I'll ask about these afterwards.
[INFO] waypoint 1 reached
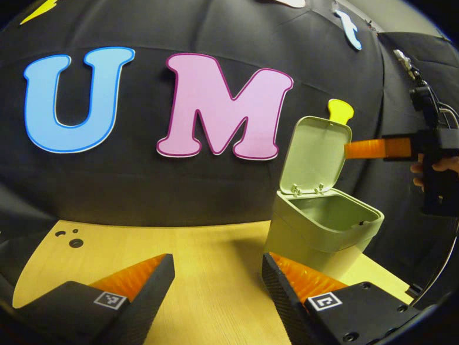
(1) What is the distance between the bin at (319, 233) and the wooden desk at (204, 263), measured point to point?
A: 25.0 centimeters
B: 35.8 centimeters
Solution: B: 35.8 centimeters
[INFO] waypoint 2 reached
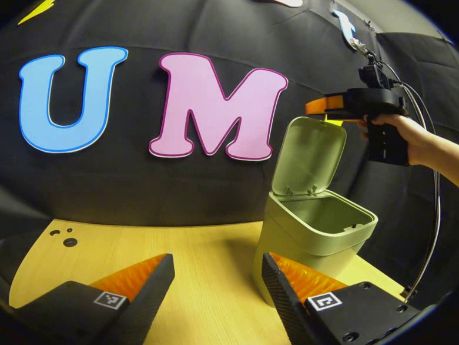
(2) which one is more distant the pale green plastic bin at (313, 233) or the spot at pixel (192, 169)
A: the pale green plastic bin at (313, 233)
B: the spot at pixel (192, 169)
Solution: B: the spot at pixel (192, 169)
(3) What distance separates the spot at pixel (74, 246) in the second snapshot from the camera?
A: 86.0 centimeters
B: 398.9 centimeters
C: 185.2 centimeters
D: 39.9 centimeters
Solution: D: 39.9 centimeters
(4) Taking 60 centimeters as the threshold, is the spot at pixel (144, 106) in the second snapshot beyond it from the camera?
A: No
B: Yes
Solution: A: No
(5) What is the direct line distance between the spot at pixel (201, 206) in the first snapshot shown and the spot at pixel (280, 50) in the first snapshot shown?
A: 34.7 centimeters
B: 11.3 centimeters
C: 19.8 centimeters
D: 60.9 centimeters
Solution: D: 60.9 centimeters
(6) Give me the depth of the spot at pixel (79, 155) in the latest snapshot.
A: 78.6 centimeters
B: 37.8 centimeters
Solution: B: 37.8 centimeters
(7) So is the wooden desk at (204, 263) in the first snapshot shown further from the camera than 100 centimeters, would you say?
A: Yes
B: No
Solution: B: No
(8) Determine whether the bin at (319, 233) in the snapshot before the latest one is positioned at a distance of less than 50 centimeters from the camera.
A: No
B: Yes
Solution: B: Yes
